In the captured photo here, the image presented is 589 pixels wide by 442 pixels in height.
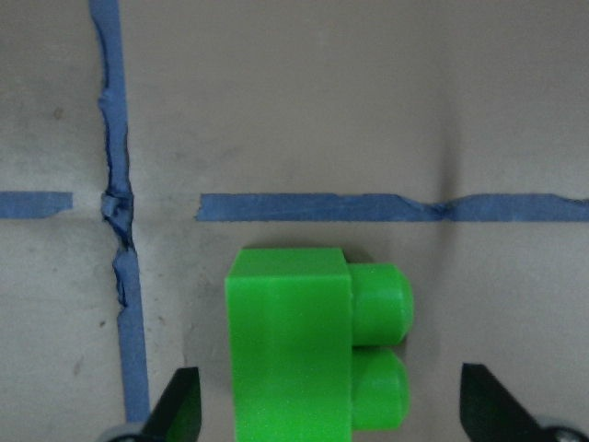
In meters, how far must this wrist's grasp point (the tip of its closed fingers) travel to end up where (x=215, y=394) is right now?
0.05

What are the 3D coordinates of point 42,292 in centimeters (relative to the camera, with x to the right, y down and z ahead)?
(-9.6, 2.7, 16.2)

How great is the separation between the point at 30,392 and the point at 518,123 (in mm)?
211

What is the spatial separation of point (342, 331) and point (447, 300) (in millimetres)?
53

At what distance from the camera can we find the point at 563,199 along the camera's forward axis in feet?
0.50

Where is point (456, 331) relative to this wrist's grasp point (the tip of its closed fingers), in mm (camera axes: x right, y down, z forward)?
(49, -16, 2)

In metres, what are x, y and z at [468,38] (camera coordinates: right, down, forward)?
(0.057, -0.060, 0.141)

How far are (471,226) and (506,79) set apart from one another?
0.05m

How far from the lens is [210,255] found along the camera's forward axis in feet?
0.52

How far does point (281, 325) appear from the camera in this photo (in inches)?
5.04

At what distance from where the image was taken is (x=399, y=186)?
0.497 ft

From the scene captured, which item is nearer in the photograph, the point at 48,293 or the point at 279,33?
the point at 279,33

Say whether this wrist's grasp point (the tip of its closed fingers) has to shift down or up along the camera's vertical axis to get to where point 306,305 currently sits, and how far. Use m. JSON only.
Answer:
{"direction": "up", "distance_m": 0.033}

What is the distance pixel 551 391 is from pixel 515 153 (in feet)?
0.31

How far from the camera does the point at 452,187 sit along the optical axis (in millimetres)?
151

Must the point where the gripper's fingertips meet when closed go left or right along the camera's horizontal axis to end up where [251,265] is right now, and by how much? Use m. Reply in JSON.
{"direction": "left", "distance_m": 0.026}

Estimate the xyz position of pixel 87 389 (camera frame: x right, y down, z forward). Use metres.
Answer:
(-0.083, 0.067, 0.170)

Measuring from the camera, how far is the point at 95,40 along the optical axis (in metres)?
0.14

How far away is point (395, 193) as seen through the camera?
0.499 ft

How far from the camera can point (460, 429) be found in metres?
0.17

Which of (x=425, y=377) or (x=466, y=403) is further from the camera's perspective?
(x=425, y=377)

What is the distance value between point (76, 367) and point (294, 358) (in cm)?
9.6

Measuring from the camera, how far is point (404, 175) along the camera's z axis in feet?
0.49

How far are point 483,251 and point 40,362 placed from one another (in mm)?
176

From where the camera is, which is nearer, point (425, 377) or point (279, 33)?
point (279, 33)
